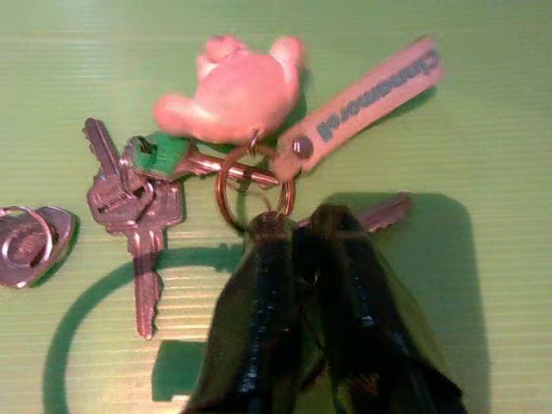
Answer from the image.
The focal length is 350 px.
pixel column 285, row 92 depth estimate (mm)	110
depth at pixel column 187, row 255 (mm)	111
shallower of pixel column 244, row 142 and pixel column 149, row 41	pixel column 244, row 142
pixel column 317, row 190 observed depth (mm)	116
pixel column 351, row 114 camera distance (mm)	114
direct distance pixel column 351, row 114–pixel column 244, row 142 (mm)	36
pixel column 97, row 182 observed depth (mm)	114
